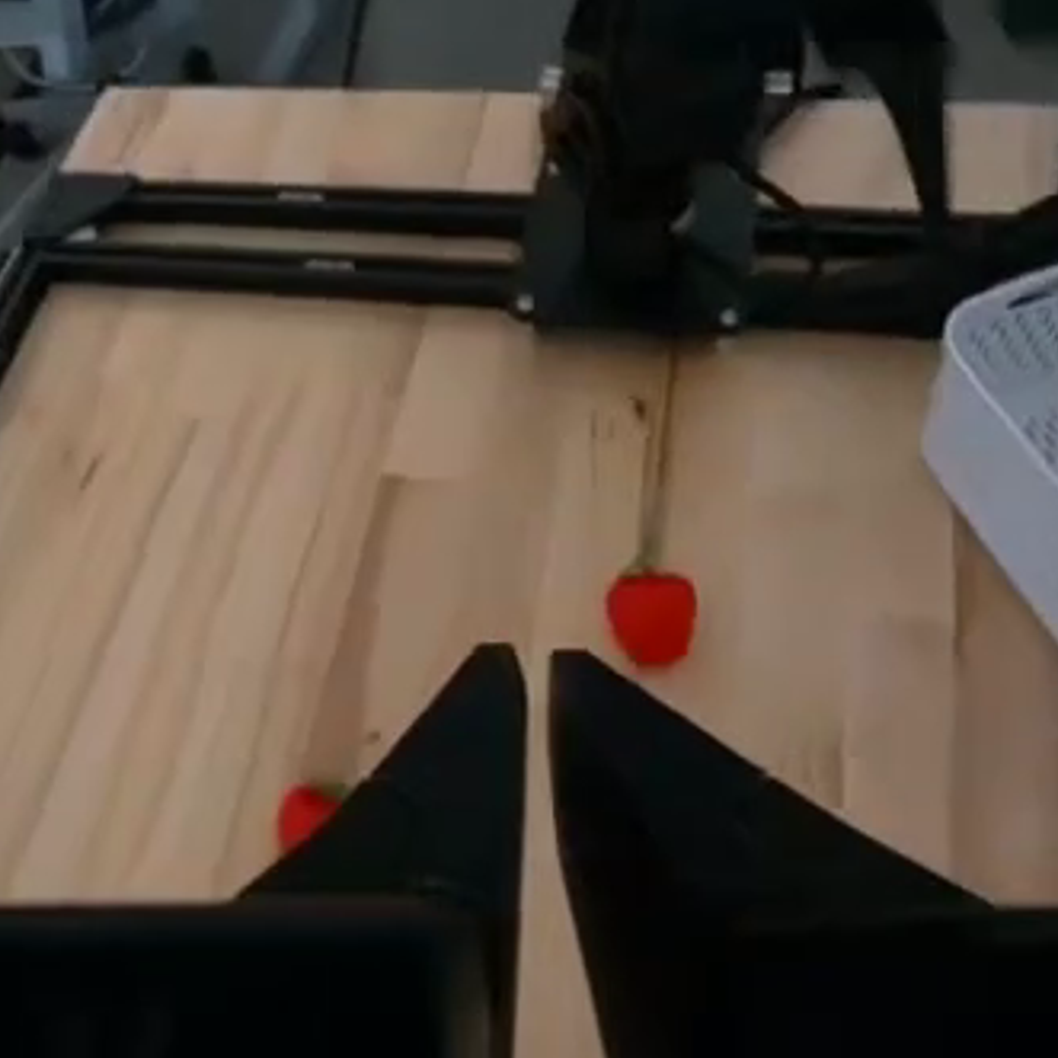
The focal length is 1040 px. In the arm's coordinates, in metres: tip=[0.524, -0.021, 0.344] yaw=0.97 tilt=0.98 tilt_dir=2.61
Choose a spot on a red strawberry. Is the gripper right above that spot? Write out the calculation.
Red strawberry: pixel (656, 605)
Where the gripper would land: below the picture
Offset right in the picture ≈ 0.053 m
Offset up in the picture ≈ 0.192 m
Picture right, in the arm's axes = (cos(yaw), sin(yaw)) = (cos(0.97), sin(0.97)) = (0.565, 0.825)
Picture up, in the arm's axes = (-sin(yaw), cos(yaw)) = (-0.825, 0.565)
Move = offset right × picture right + offset up × picture up = 0.053 × (0.565, 0.825) + 0.192 × (-0.825, 0.565) = (-0.128, 0.152) m
Goal = tip + move = (0.524, -0.021) + (-0.128, 0.152) = (0.396, 0.131) m
Distance to move = √((-0.128)² + 0.152²) = 0.199 m
Lined up (within 0.02 m)? 0.199 ≥ 0.02, so no
